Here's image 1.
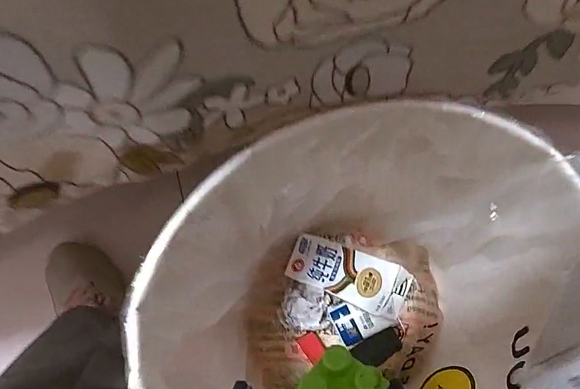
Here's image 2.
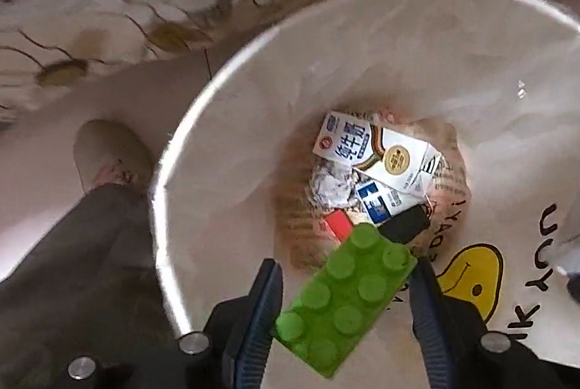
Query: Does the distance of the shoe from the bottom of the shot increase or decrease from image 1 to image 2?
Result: increase
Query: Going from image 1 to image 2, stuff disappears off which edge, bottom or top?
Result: top
